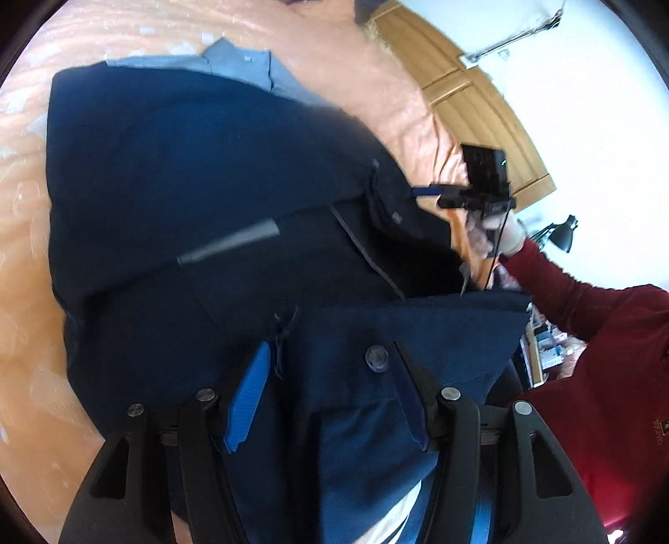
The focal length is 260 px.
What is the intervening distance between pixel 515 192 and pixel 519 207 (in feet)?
0.281

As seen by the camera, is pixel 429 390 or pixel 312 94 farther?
pixel 312 94

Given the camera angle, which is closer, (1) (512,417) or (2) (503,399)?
(1) (512,417)

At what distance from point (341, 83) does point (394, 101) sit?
29.7cm

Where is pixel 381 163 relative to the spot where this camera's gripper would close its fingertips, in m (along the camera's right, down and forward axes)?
(0.084, -0.232, 0.273)

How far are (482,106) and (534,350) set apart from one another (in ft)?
3.878

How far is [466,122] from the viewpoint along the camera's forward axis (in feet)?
3.323

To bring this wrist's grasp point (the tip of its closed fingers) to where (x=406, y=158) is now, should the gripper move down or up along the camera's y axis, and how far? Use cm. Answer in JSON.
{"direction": "up", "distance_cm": 35.8}

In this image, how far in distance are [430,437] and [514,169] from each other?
144.8 cm

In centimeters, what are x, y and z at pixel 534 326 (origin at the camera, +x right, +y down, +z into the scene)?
(87.2, 20.5, 84.4)

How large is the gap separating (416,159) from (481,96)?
84.1cm

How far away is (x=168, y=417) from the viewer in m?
0.063

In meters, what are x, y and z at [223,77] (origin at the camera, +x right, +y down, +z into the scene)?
(-0.118, -0.218, 0.196)

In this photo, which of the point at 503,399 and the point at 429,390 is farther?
the point at 503,399

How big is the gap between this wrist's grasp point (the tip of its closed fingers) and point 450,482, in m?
0.095

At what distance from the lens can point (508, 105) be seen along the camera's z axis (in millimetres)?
871

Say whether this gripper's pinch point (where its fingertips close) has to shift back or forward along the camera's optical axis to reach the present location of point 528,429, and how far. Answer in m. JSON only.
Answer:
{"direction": "back", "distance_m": 0.081}

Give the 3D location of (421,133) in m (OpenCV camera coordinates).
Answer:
(0.305, -0.498, 0.744)

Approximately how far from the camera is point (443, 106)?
1.026 metres

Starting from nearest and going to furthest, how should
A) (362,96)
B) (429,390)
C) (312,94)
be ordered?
1. (429,390)
2. (312,94)
3. (362,96)

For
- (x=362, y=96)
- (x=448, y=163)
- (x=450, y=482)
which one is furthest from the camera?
(x=448, y=163)

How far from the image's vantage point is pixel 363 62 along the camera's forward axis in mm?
697

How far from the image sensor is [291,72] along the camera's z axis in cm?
36.5

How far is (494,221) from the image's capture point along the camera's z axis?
0.366 metres

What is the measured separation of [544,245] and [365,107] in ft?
4.134

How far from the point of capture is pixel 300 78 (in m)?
0.380

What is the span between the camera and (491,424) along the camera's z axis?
0.205 ft
